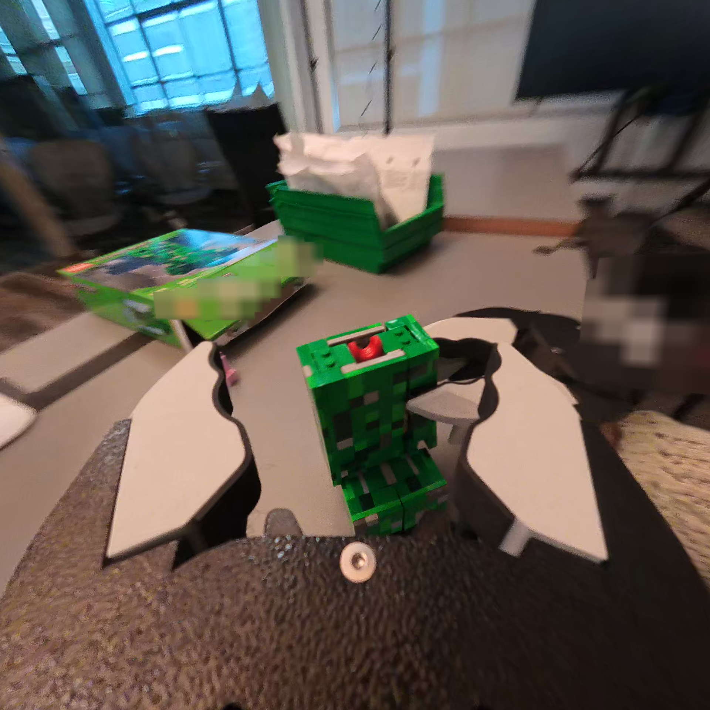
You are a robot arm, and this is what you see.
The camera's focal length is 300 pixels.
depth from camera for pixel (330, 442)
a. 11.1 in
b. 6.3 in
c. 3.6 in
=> b.
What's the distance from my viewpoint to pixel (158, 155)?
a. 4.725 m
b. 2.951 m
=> b.
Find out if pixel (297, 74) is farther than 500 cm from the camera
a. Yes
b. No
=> b.
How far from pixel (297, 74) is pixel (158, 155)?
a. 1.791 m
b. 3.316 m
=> a.
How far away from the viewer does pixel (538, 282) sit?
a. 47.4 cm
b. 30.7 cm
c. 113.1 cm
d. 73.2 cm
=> a.
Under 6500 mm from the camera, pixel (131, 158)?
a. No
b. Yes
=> b.
